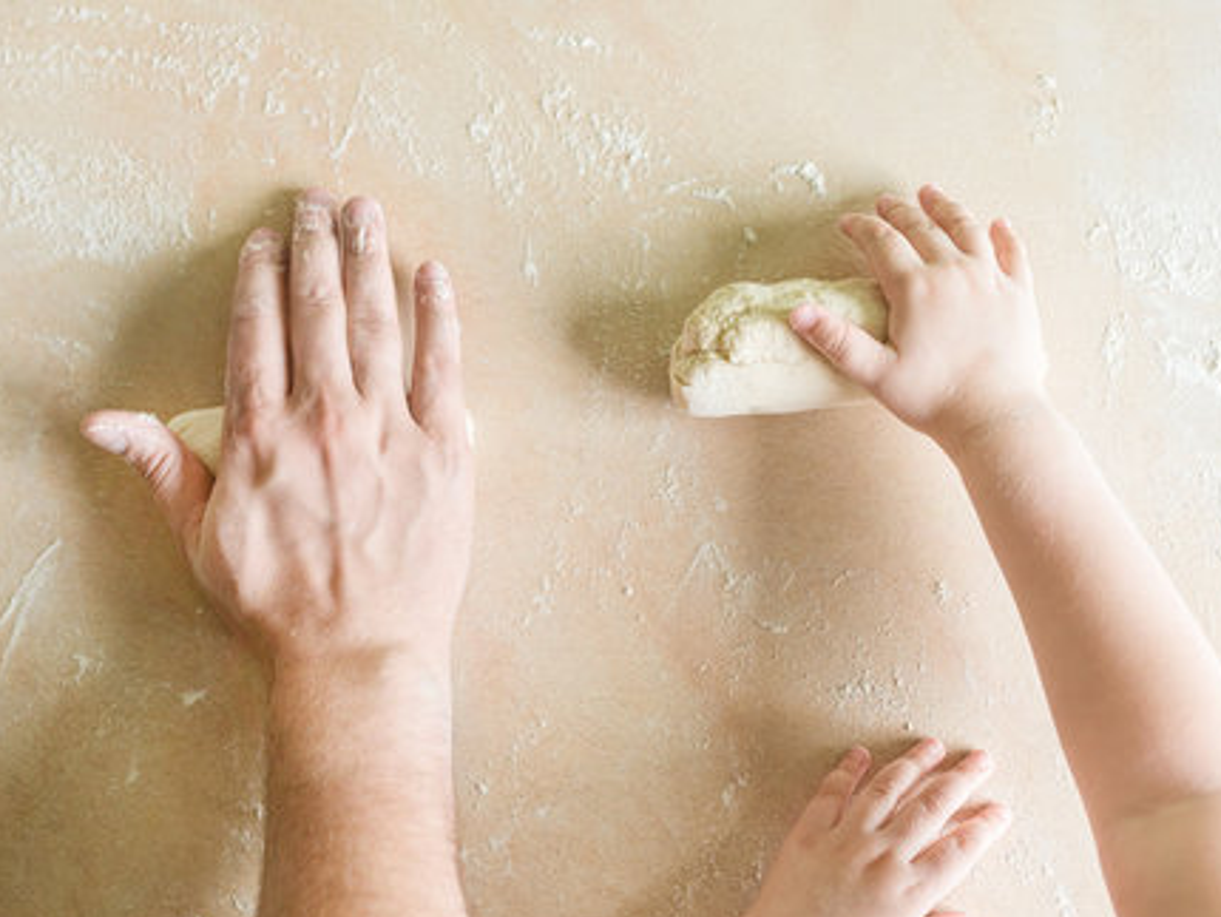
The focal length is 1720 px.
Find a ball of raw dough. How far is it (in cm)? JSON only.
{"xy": [768, 347], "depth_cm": 67.9}
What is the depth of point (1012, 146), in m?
0.732
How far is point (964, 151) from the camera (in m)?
0.731
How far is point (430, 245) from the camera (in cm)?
71.7
